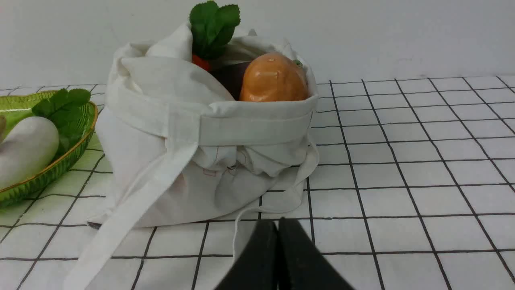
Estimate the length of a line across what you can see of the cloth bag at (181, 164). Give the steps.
Real size ≈ 18.9 cm
Opposite edges: (103, 148), (302, 189)
Size in the image = √((302 - 103)² + (189 - 148)²) = 203 px
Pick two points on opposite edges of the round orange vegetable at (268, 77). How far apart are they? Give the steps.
Real size ≈ 5.3 cm
Opposite edges: (243, 78), (305, 76)
Size in the image = √((305 - 243)² + (78 - 76)²) = 62 px
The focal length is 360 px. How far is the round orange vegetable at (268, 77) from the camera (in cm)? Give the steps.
Distance = focal length · real size / size in the image = 360 · 5.3 / 62 = 30.8 cm
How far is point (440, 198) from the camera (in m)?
0.35
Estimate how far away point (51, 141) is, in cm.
40.5
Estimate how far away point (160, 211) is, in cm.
31.1
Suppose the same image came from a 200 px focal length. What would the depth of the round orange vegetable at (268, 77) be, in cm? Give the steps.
Distance = focal length · real size / size in the image = 200 · 5.3 / 62 = 17.1 cm
